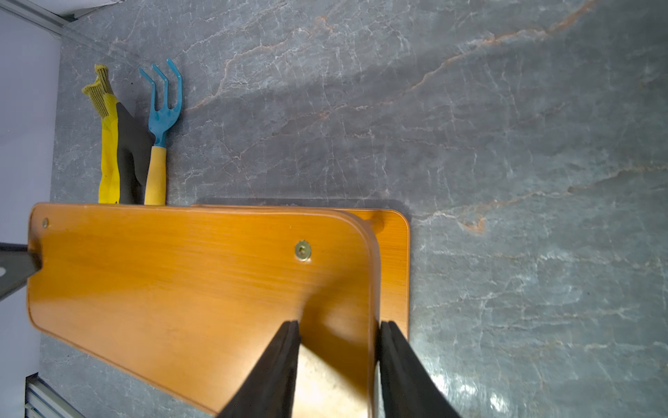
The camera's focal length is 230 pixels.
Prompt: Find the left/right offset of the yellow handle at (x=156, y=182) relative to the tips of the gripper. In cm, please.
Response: left: 26.1

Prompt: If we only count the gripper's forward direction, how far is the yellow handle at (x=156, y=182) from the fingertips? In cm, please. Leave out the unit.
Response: 25.0

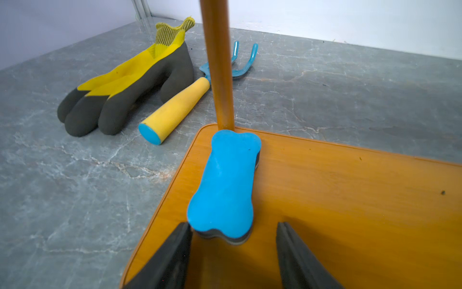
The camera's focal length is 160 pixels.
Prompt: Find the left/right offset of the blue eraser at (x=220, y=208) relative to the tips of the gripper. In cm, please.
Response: left: 0.7

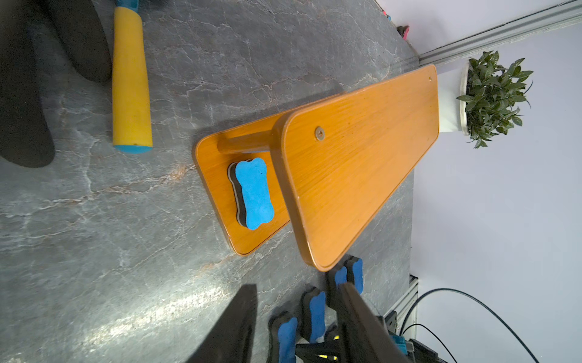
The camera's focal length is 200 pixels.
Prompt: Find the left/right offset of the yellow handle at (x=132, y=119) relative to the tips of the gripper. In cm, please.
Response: left: 12.2

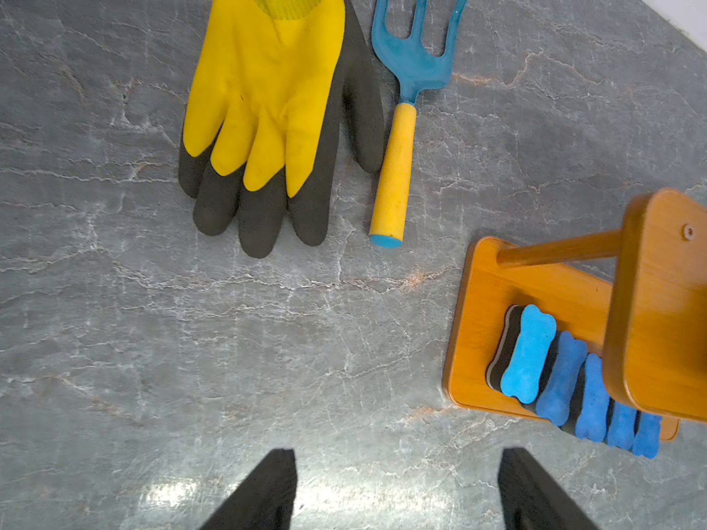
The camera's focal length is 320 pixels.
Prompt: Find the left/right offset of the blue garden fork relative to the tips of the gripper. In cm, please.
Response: right: 2.4

